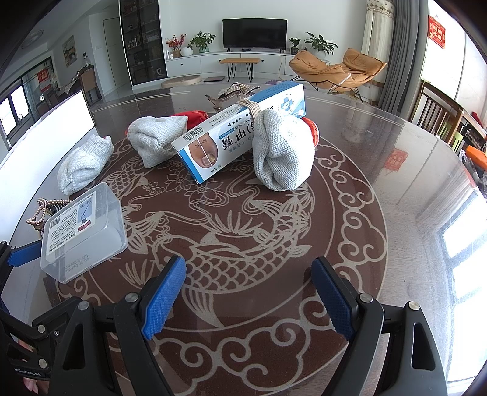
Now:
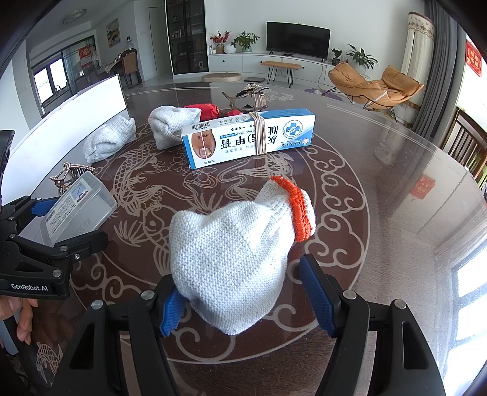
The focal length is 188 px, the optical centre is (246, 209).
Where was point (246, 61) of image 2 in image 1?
[204, 62]
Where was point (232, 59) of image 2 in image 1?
[190, 62]
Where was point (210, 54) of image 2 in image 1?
[167, 59]
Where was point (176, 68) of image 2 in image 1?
[134, 79]
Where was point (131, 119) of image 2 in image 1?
[108, 137]
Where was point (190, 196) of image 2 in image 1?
[203, 219]
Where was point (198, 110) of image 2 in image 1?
[185, 118]
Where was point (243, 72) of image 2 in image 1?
[202, 73]
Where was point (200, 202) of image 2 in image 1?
[217, 224]
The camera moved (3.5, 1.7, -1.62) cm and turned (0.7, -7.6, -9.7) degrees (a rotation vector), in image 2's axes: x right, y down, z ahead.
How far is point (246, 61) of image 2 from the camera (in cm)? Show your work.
Same point in image 1: (204, 62)
Lens distortion: too large to triangulate
Depth by eye ≈ 207.0 cm
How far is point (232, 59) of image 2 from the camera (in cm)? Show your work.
Same point in image 1: (190, 62)
Lens distortion: too large to triangulate
Depth by eye ≈ 211.1 cm
